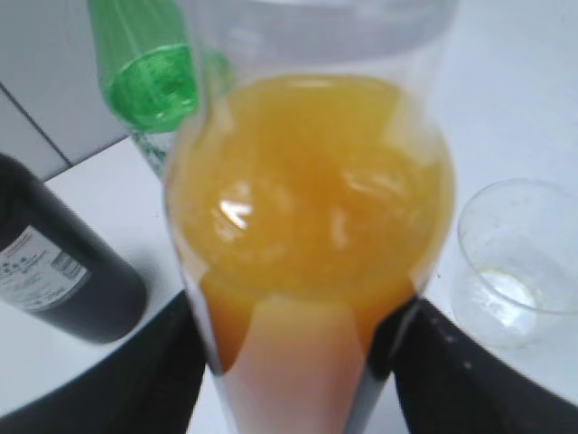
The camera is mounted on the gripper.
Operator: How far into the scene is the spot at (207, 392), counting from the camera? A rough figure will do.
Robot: 285 mm.
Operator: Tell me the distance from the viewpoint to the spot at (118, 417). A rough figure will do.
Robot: 65 mm.
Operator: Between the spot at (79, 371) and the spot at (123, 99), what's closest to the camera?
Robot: The spot at (123, 99).
